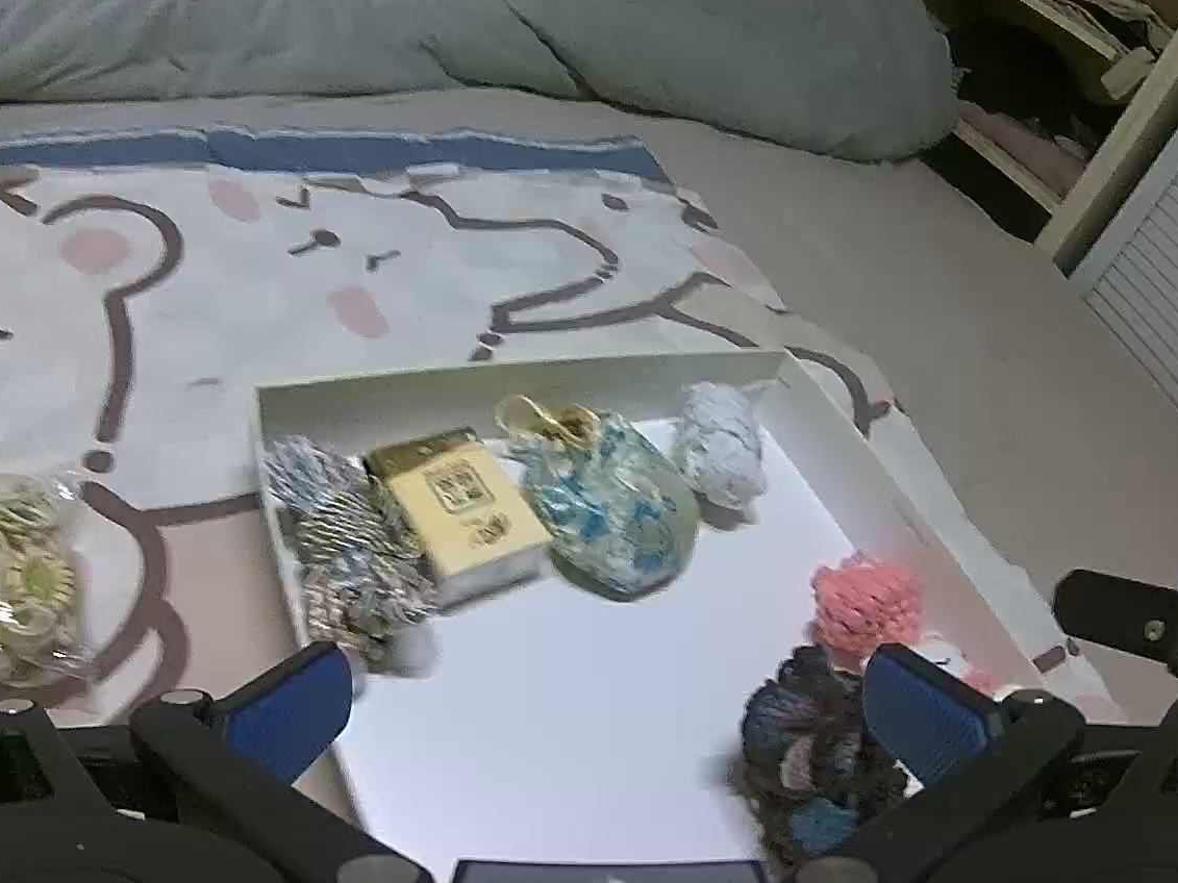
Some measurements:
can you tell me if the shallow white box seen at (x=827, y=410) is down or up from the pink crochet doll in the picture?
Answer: up
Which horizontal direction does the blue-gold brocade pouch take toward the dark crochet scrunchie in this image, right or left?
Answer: right
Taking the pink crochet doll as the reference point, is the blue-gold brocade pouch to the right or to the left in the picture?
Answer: left
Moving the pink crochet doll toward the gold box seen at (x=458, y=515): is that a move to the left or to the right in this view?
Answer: left
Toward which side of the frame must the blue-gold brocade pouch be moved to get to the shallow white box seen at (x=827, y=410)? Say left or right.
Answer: right
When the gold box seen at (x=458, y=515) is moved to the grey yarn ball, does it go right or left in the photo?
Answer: right
